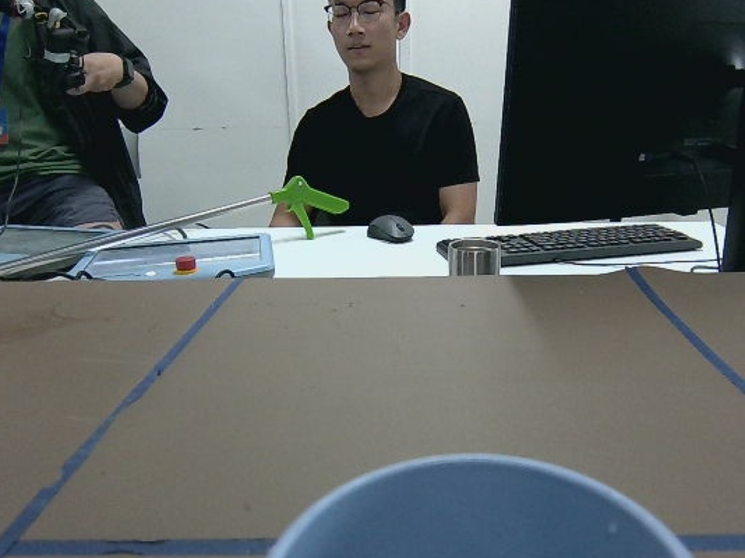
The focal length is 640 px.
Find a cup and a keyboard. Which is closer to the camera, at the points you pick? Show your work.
Cup: at (470, 254), depth ≈ 68.9 cm
Keyboard: at (635, 237), depth ≈ 114.3 cm
Compare the depths: 68.9 < 114.3
Answer: cup
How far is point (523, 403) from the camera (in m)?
0.408
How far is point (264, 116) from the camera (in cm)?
246.0
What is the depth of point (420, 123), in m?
1.529
